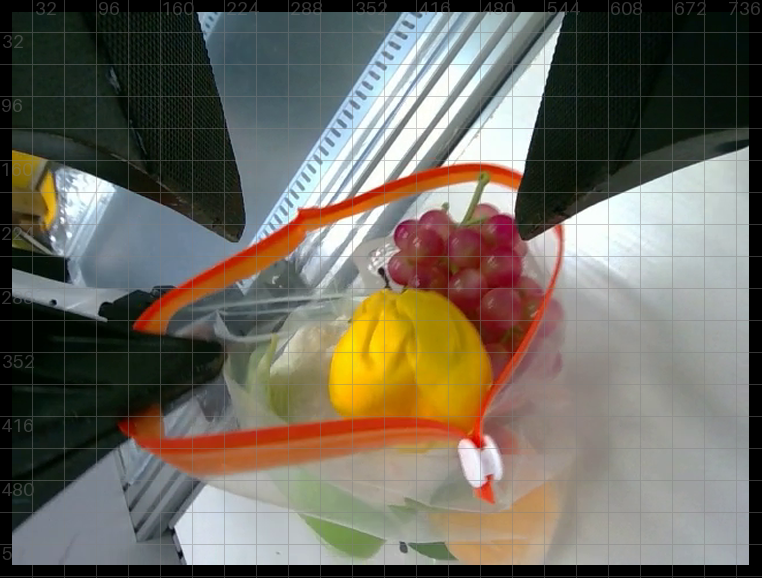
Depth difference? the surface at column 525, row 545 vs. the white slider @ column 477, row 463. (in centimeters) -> 13.3 centimeters.
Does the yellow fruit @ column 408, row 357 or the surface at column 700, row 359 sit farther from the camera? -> The surface at column 700, row 359.
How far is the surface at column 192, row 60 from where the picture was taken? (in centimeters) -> 10.8 centimeters.
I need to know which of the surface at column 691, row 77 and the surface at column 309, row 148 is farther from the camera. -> The surface at column 309, row 148.
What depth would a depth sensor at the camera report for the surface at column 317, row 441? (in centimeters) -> 13.8 centimeters.
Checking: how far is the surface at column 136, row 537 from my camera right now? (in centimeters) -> 57.5 centimeters.
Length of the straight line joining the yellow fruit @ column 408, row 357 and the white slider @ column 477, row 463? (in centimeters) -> 4.1 centimeters.
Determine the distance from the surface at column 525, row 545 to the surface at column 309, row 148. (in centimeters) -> 41.1 centimeters.
